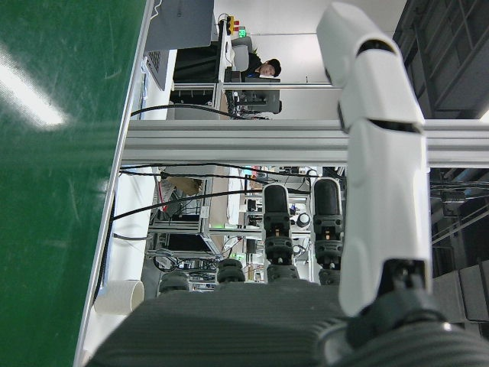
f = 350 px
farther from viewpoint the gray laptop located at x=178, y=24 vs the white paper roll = The gray laptop.
